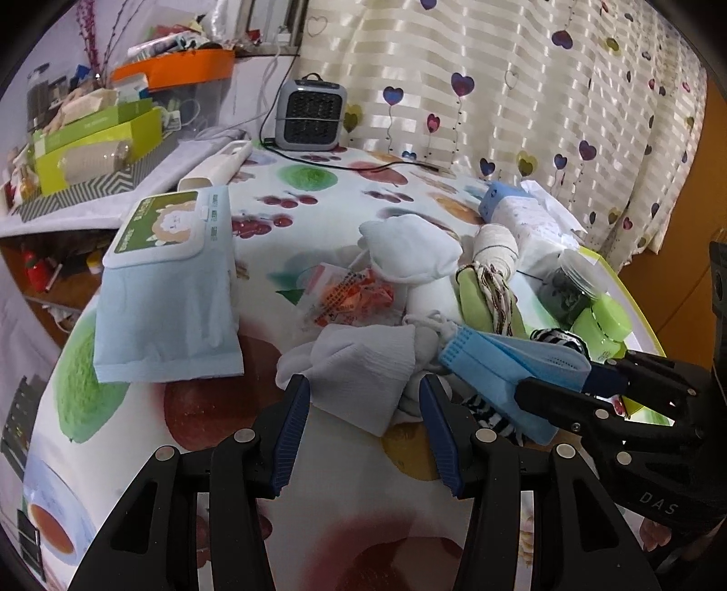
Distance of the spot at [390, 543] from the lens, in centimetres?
Seen from the camera, the spot at [390, 543] lies at a depth of 10.4 centimetres.
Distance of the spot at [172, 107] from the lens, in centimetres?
Seen from the camera, the spot at [172, 107] lies at a depth of 37.5 centimetres.
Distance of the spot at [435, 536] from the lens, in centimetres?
Seen from the camera, the spot at [435, 536] lies at a depth of 10.8 centimetres.
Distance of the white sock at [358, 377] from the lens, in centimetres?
Seen from the camera, the white sock at [358, 377] lies at a depth of 12.5 centimetres.
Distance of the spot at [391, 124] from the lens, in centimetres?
Seen from the camera, the spot at [391, 124] lies at a depth of 53.6 centimetres.
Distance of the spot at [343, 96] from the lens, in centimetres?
Seen from the camera, the spot at [343, 96] lies at a depth of 37.6 centimetres.
